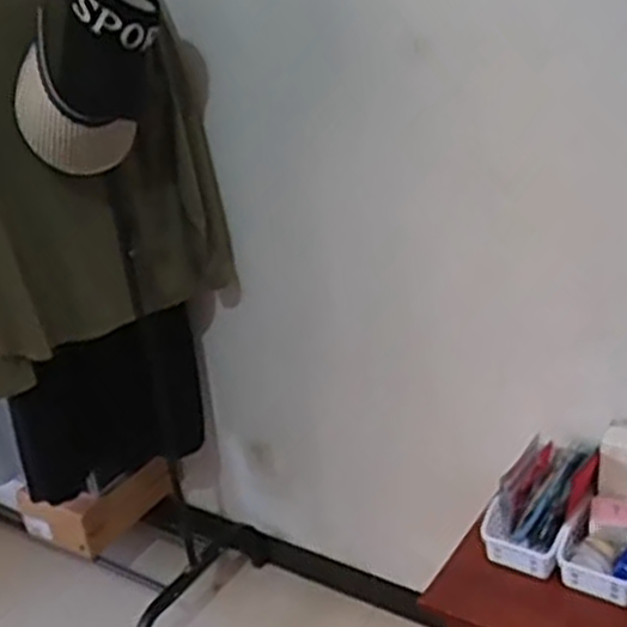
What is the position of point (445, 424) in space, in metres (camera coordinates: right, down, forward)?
(0.250, 0.209, 1.685)

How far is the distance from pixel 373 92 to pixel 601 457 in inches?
25.94

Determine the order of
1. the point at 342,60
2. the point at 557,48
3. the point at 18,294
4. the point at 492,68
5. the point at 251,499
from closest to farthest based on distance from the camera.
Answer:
the point at 557,48 → the point at 492,68 → the point at 342,60 → the point at 18,294 → the point at 251,499

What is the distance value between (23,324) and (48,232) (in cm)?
17.0

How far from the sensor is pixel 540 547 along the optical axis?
1.34m

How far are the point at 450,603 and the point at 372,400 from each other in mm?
530

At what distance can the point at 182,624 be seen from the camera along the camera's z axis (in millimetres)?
2039

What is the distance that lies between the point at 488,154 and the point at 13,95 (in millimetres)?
748

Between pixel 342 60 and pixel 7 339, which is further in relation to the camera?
pixel 7 339

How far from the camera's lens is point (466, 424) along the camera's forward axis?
5.423 feet

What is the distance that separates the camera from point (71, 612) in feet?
8.45

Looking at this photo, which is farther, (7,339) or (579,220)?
(7,339)

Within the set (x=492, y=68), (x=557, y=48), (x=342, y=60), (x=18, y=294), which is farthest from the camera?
(x=18, y=294)

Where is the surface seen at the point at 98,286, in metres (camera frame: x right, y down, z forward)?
(-0.386, -0.048, 1.597)

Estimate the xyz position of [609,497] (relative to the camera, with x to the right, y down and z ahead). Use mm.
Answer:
(442, 274, 1329)

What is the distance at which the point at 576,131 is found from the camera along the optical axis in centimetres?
113.9

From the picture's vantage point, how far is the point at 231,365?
1.91 meters

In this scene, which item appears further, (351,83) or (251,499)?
(251,499)

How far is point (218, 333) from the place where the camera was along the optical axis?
1.88 meters

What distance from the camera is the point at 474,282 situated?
58.28 inches

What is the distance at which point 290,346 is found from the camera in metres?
1.81

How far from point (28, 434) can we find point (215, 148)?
2.120ft

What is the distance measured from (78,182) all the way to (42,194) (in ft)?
0.21
